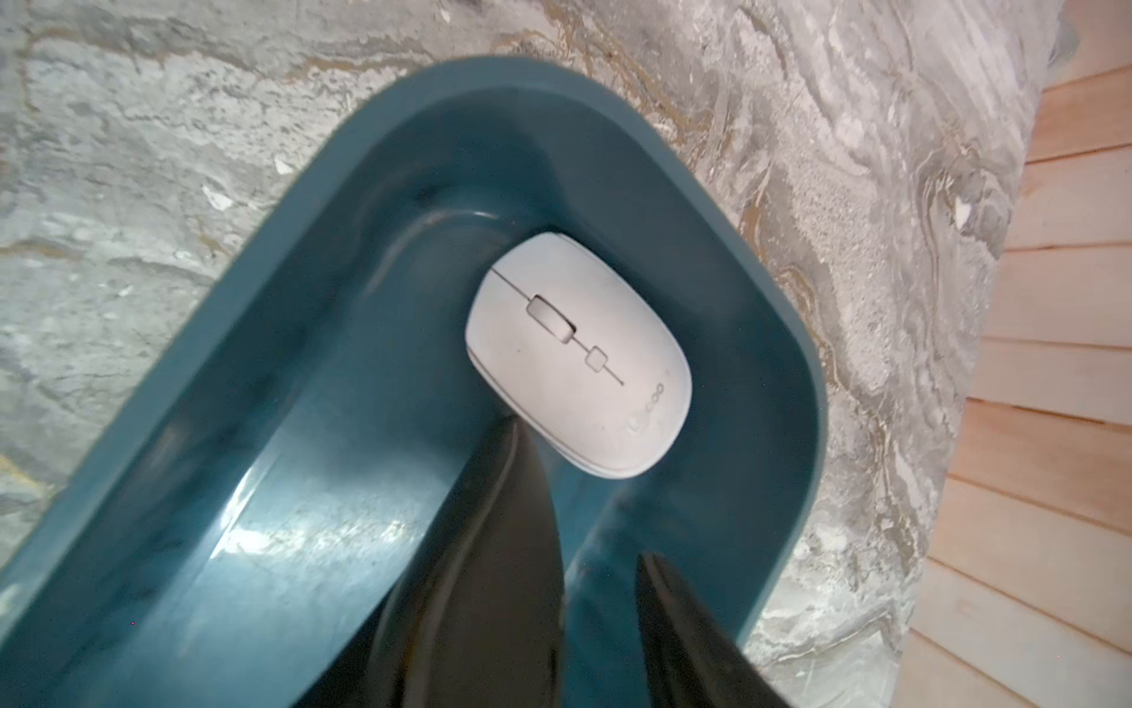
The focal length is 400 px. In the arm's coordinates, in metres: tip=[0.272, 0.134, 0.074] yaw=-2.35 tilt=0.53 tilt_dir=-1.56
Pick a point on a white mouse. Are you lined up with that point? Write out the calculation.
White mouse: at (579, 356)
Where the gripper would land: (482, 469)
Error right in the picture ≈ 0.027 m
Error up in the picture ≈ 0.044 m
Picture right, in the arm's axes = (cos(yaw), sin(yaw)) = (cos(-2.35), sin(-2.35)) = (-0.703, -0.711)
Picture up, in the arm's axes = (-sin(yaw), cos(yaw)) = (0.711, -0.703)
Move = error right · picture right + error up · picture up = 0.027 · (-0.703, -0.711) + 0.044 · (0.711, -0.703) = (0.012, -0.050) m
Target = tip + move = (0.272, 0.134) + (0.012, -0.050) = (0.284, 0.084) m
Length of the move = √(0.012² + (-0.050)²) = 0.051 m
Lined up (within 0.02 m)? 0.051 ≥ 0.02, so no
